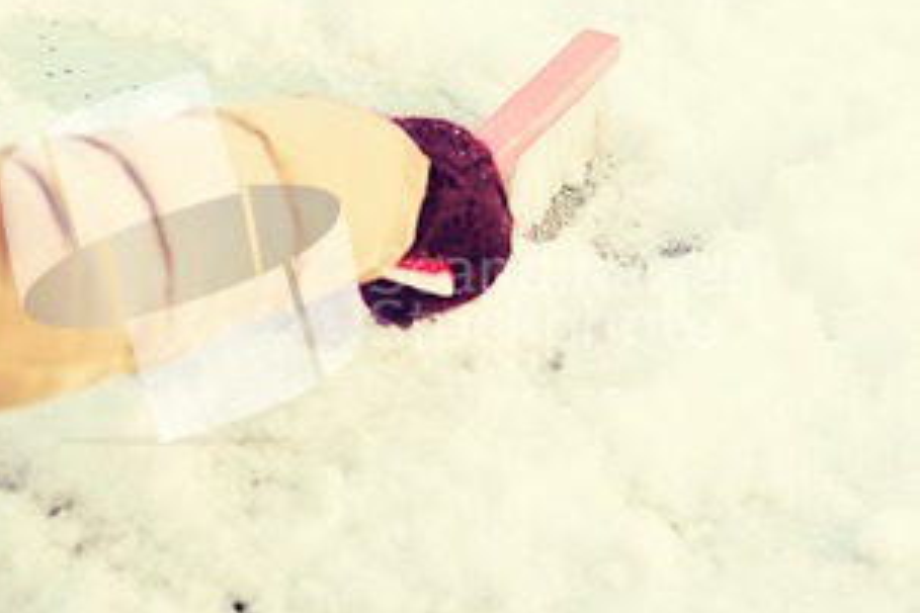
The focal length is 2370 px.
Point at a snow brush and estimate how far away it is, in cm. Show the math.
Pixel: (535, 144)
Opposite edges: (426, 292), (614, 37)
Span in the image = sqrt((614 - 426)**2 + (292 - 37)**2) = 317 px
Physical span ~ 20.8 cm
Depth = focal length * physical span / span in the image = 2370 * 20.8 / 317 = 155.5 cm
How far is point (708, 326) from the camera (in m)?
1.466
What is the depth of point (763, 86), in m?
1.746
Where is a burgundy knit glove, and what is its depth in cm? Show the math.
Pixel: (450, 226)
Opposite edges: (420, 320), (472, 135)
Span in the image = sqrt((472 - 420)**2 + (320 - 135)**2) = 192 px
Physical span ~ 11.1 cm
Depth = focal length * physical span / span in the image = 2370 * 11.1 / 192 = 137.0 cm
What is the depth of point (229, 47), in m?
1.598
